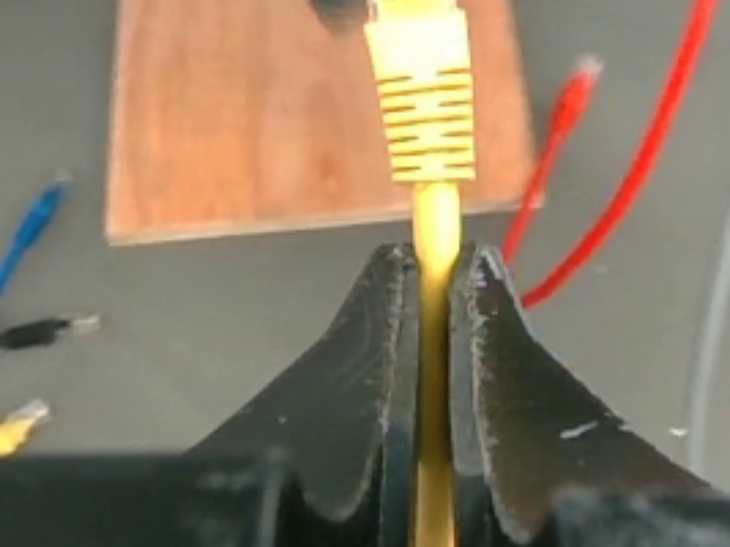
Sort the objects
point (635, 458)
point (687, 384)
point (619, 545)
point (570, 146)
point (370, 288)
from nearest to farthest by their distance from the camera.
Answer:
point (619, 545) → point (635, 458) → point (370, 288) → point (687, 384) → point (570, 146)

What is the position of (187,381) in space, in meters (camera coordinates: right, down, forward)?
(-0.084, 0.050, 0.523)

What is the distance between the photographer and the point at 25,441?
0.515m

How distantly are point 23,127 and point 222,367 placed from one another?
182mm

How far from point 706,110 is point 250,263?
0.262 meters

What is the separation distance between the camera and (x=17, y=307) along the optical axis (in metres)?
0.543

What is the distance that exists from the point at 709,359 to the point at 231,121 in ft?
0.896

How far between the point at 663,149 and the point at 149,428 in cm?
29.8

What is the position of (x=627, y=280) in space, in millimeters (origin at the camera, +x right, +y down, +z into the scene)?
(132, 3, 536)

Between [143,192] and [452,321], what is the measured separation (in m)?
0.459

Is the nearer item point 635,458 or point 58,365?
point 635,458

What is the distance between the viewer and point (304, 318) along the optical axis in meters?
0.534

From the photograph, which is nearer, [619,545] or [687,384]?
[619,545]

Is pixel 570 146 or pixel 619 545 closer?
pixel 619 545

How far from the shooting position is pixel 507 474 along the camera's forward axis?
76 millimetres

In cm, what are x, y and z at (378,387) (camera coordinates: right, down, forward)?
(0.1, 1.0, 9.6)

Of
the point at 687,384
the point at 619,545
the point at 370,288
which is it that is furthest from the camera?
the point at 687,384

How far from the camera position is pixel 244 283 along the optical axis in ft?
1.781

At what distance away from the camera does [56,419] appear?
1.702 feet

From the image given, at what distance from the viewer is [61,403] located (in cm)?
52.2

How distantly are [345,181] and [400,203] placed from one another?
0.102ft

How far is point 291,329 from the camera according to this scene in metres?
0.531

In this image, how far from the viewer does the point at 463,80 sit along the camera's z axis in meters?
0.135
